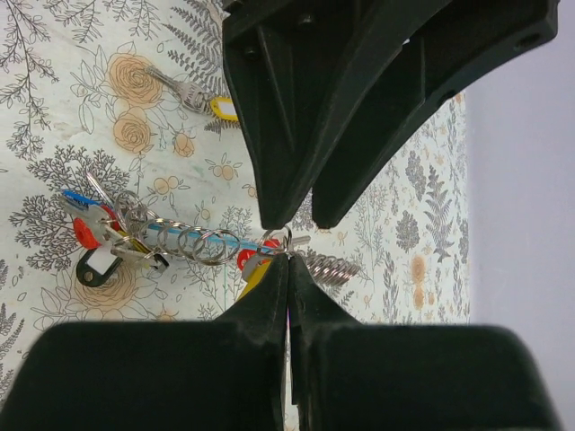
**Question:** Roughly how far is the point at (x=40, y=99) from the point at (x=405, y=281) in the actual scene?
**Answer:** I get 0.440m.

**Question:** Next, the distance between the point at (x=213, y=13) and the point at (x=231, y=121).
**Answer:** Somewhere around 0.095m.

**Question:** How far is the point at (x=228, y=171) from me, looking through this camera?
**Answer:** Somewhere near 0.305m.

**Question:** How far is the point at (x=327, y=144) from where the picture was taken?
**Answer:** Depth: 0.128m.

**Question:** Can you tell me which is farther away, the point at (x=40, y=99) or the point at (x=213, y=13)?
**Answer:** The point at (x=213, y=13) lies farther out.

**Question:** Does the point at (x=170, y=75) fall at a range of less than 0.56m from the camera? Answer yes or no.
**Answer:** Yes.

